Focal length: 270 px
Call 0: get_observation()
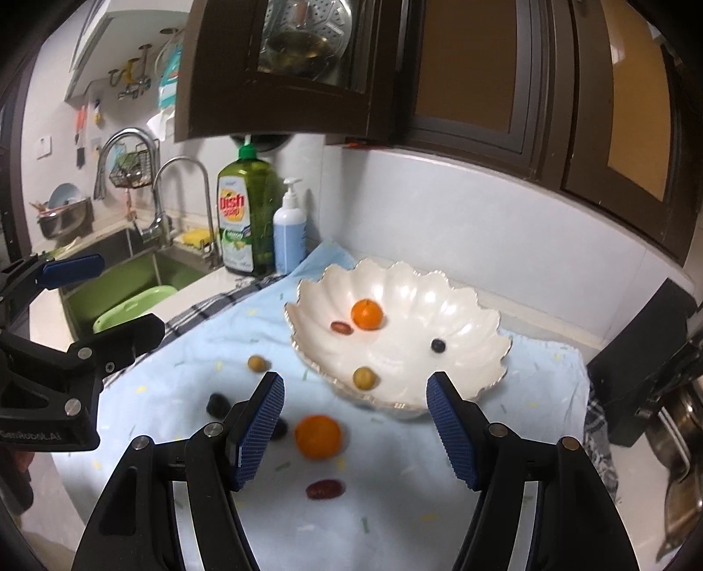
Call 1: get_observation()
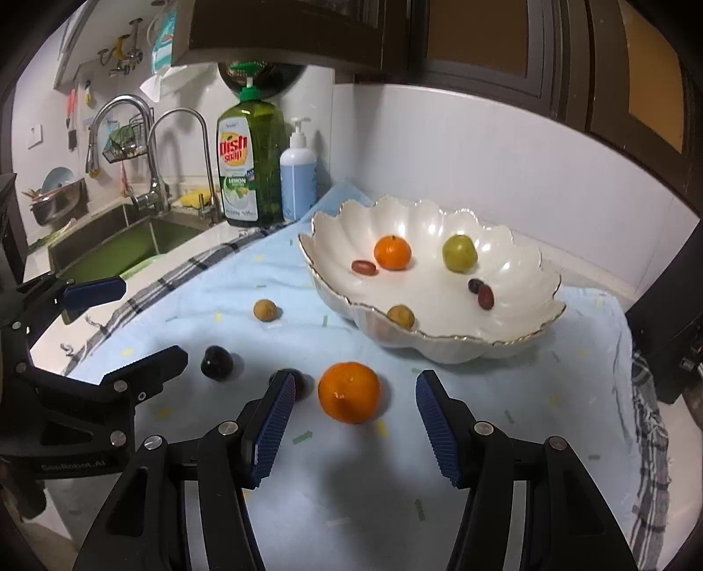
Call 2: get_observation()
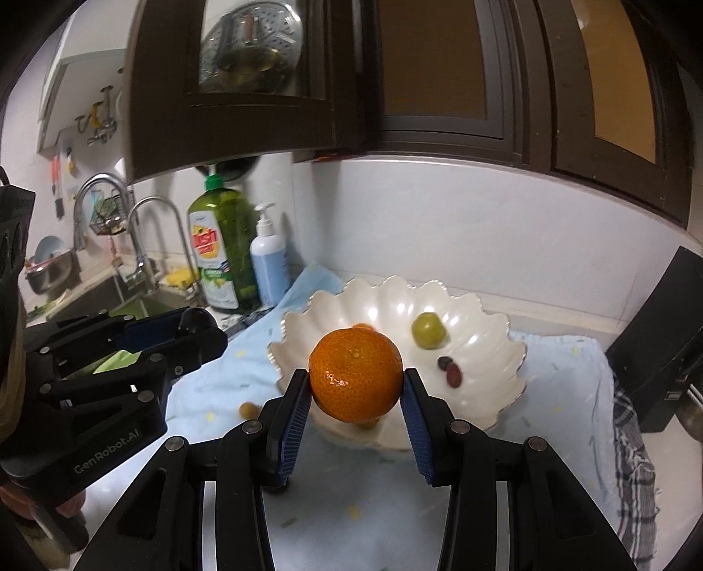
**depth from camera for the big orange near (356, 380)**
10.3 centimeters

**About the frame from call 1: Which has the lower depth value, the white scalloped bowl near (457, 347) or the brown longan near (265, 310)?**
the white scalloped bowl

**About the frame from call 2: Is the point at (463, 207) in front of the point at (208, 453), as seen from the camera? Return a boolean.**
false

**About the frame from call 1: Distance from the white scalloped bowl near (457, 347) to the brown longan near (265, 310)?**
17.8 centimeters

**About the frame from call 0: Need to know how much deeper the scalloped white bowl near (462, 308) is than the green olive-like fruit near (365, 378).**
10.4 centimeters

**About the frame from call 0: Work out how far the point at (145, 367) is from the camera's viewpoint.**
27.4 centimeters

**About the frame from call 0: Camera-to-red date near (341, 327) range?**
37.3 centimeters

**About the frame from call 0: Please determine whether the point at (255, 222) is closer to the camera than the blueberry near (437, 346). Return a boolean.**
false

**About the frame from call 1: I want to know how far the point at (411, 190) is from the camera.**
39.8 centimeters

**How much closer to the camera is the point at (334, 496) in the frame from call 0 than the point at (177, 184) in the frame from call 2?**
32.3 centimeters

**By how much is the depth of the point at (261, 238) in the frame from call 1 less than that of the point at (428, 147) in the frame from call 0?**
6.9 centimeters

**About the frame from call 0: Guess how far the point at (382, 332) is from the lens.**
39.0 centimeters

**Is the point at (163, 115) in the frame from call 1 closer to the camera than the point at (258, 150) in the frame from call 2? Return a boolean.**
false

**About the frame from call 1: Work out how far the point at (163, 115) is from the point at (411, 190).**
48.0 centimeters

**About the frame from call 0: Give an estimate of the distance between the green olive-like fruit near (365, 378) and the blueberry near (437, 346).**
12.5 centimeters

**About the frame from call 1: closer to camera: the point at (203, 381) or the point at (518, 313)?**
the point at (203, 381)

